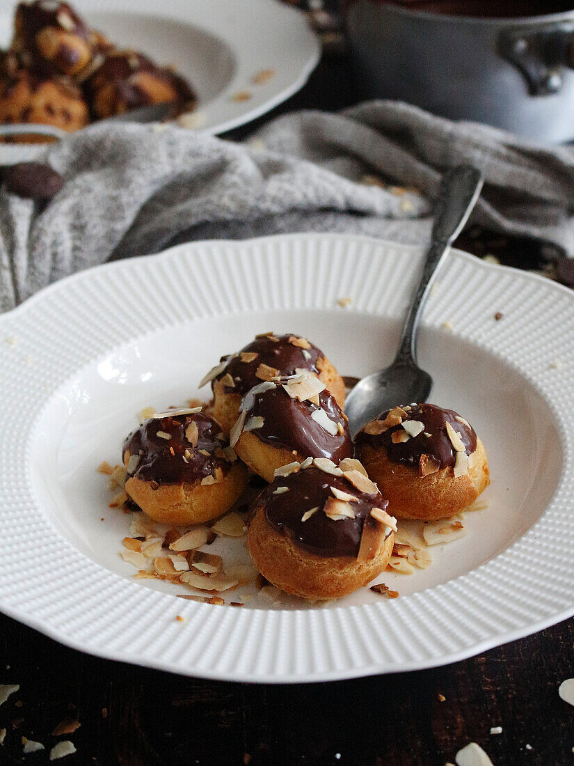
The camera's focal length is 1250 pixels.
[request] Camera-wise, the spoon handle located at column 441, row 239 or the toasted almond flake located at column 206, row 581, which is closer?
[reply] The toasted almond flake
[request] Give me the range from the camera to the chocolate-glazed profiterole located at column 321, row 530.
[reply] 16.1 inches
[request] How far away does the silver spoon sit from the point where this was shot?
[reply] 21.5 inches
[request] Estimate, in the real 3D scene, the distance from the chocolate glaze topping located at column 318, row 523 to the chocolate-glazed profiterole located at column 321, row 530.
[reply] 0.1 inches
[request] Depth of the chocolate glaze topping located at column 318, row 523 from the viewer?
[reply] 16.2 inches
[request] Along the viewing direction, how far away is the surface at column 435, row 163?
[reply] 27.3 inches
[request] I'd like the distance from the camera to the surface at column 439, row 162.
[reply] 27.2 inches
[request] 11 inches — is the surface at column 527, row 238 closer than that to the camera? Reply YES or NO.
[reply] NO
